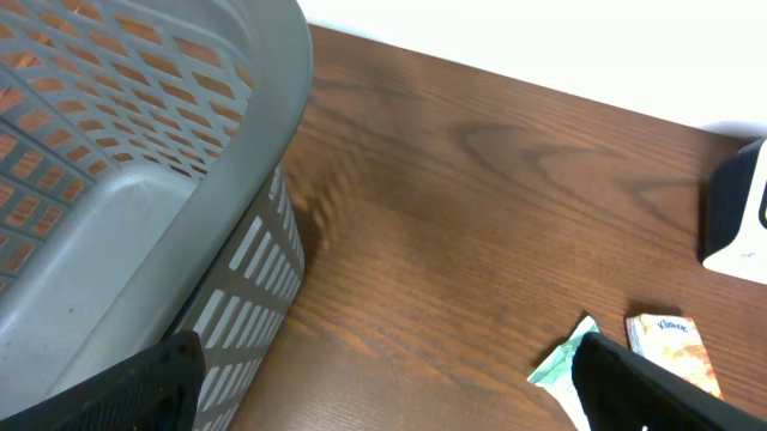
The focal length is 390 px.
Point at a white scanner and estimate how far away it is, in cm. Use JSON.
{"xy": [737, 222], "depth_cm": 35.5}
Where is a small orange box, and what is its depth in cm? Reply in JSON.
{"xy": [674, 347], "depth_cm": 32.9}
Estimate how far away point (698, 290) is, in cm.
38.7
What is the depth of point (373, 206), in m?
0.41
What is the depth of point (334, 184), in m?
0.42
